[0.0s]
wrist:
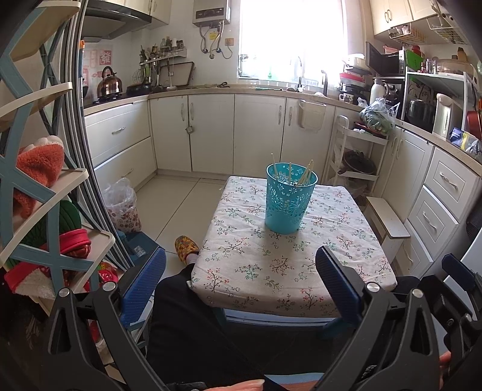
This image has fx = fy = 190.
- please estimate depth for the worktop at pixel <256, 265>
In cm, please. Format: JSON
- {"result_cm": 39.3}
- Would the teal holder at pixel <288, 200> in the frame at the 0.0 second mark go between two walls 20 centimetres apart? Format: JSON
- {"result": true}
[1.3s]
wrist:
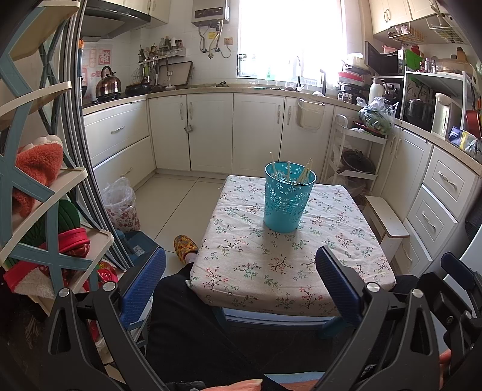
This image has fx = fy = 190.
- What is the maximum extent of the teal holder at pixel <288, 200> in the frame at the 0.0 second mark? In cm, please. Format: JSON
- {"result_cm": 19.3}
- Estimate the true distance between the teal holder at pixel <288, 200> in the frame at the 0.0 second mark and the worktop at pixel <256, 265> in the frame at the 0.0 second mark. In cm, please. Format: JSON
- {"result_cm": 16.4}
